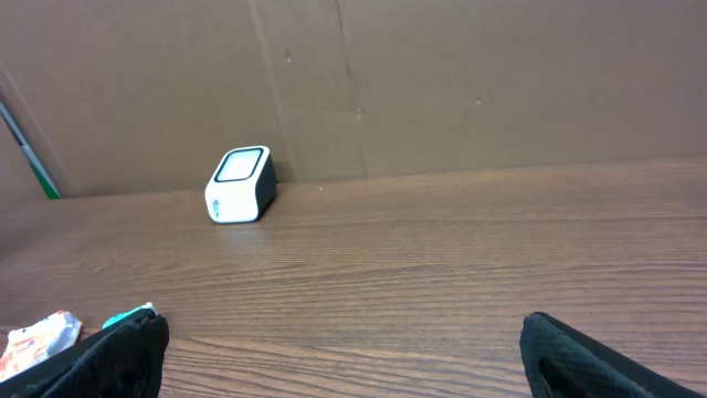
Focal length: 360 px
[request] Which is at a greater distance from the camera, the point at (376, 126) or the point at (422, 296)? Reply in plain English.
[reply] The point at (376, 126) is the farther one.
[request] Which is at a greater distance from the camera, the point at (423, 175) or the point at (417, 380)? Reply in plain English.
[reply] The point at (423, 175) is the farther one.
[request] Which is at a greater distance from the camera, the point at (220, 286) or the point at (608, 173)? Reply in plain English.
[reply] The point at (608, 173) is the farther one.
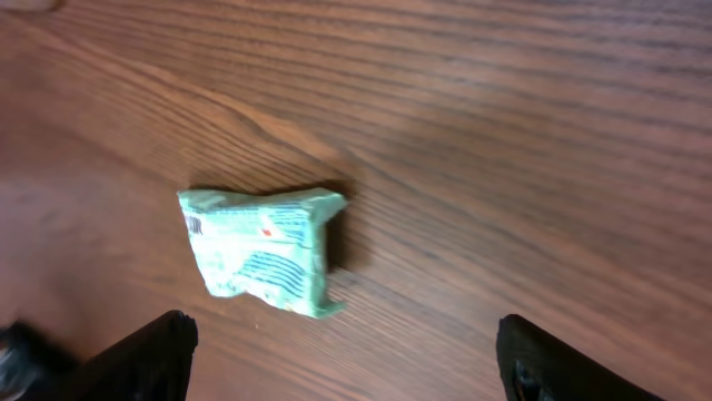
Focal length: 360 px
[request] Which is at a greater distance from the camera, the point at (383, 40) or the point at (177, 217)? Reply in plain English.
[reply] The point at (177, 217) is the farther one.
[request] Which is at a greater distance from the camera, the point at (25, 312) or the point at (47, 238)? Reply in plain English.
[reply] The point at (25, 312) is the farther one.
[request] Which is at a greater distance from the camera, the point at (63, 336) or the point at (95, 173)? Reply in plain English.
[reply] The point at (63, 336) is the farther one.
